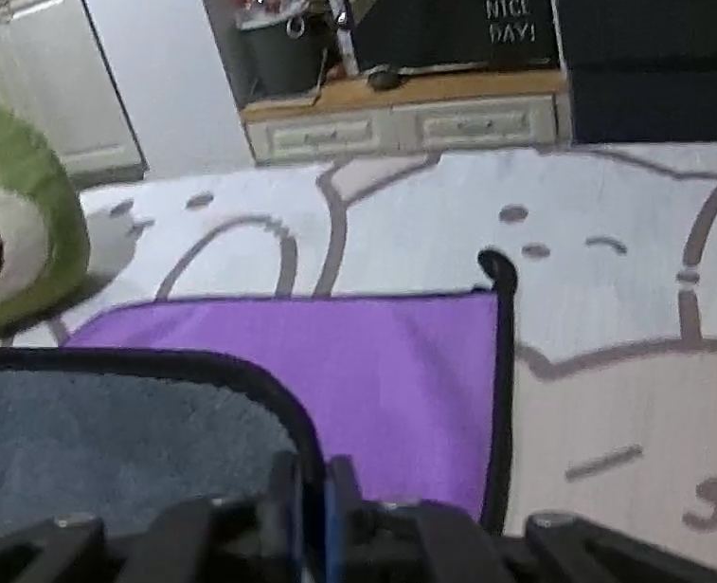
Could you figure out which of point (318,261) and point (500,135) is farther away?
Point (500,135)

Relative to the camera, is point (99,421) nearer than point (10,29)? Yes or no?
Yes

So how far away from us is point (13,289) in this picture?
454 millimetres

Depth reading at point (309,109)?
2141 millimetres

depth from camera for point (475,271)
414 millimetres

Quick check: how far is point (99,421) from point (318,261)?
295 millimetres

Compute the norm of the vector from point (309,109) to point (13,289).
1782 millimetres

